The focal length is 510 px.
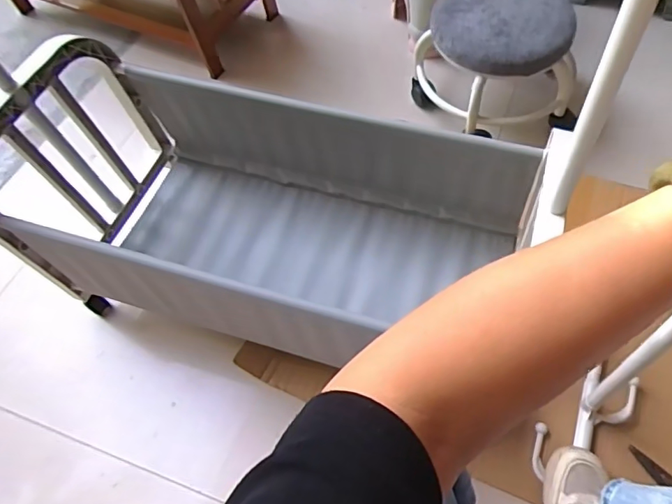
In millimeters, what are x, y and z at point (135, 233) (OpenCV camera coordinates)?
(-363, -35, 993)

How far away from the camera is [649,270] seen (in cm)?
21.1

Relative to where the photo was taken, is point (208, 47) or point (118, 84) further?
point (208, 47)

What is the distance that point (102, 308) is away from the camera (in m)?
0.982

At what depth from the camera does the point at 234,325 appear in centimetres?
76.8

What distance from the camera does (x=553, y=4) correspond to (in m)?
0.958

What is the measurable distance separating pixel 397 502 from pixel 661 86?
4.637 feet

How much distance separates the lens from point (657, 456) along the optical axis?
73.3 centimetres

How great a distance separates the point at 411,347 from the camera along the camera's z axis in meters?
0.237

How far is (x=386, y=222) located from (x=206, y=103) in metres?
0.365

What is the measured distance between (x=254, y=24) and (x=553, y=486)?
1.247 metres

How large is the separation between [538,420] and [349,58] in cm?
123.5

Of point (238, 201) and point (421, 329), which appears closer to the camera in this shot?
point (421, 329)

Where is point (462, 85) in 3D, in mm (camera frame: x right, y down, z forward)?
(314, -412, 1221)

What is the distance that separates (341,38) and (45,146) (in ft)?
3.297

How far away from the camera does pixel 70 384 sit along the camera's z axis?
0.901 metres

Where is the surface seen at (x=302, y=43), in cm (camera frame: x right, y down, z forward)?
(-9.2, -60.8, 149.7)

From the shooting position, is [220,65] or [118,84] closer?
[118,84]

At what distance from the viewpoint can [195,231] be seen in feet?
3.162

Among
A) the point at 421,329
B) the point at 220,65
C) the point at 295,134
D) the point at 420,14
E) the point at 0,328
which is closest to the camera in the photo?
the point at 421,329

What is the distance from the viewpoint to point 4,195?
1235 mm

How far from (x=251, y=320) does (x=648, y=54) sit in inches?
46.20

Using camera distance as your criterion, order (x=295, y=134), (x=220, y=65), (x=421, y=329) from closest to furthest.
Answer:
(x=421, y=329)
(x=295, y=134)
(x=220, y=65)
